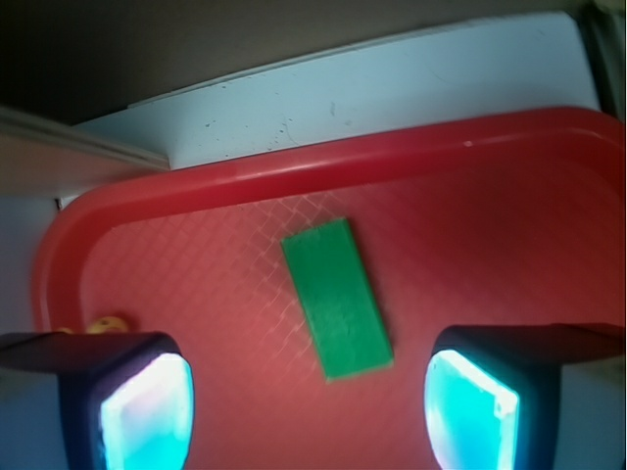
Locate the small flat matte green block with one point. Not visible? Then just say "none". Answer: 338,299
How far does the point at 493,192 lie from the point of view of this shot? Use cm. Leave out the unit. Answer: 13.3
